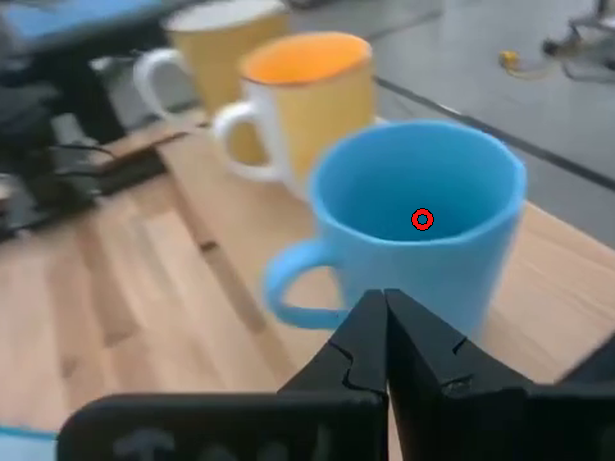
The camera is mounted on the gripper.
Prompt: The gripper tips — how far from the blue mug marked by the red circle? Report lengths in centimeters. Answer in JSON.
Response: {"estimate_cm": 11.0}

